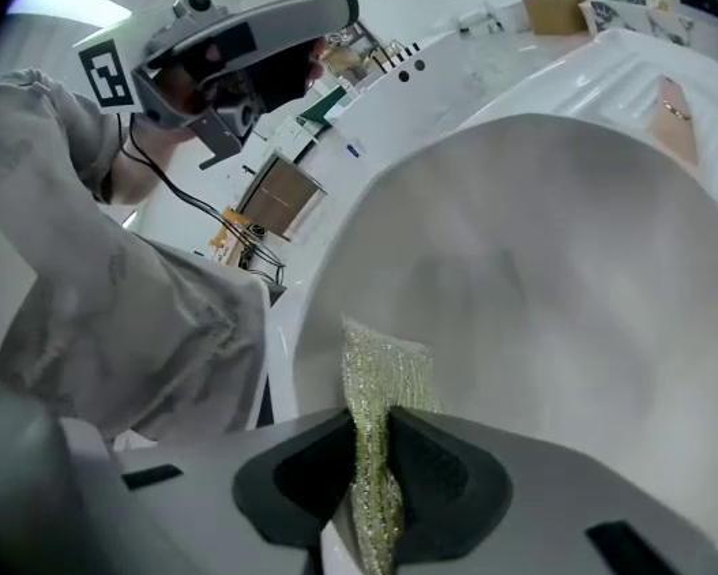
Euclidean distance the surface at (203, 327) to the surface at (365, 128):
2196 mm
the surface at (363, 451) depth estimate:
82 mm
scrubber in frame:
yes
